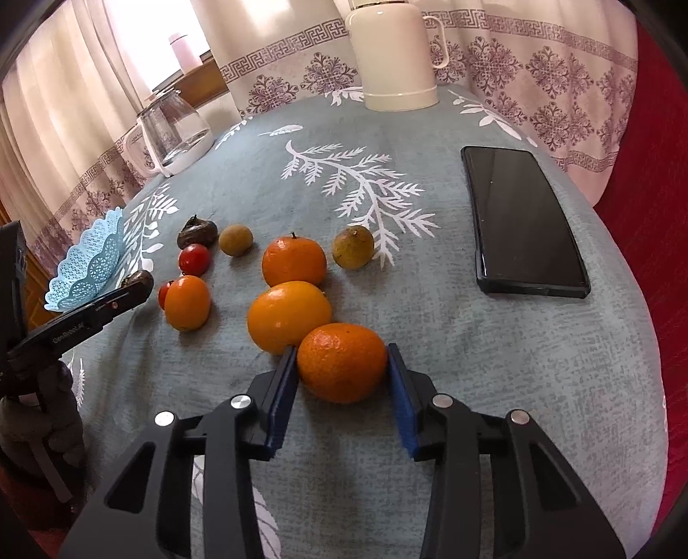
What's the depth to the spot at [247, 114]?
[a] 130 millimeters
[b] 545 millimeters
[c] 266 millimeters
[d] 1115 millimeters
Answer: b
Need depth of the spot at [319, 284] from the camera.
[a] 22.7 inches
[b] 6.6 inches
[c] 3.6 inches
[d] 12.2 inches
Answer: b
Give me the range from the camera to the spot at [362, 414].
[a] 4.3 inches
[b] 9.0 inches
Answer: a
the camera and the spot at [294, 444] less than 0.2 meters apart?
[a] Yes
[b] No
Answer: a
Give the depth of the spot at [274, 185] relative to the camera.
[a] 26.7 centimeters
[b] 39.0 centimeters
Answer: a
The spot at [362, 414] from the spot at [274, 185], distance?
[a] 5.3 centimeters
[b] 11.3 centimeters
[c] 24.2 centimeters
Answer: c
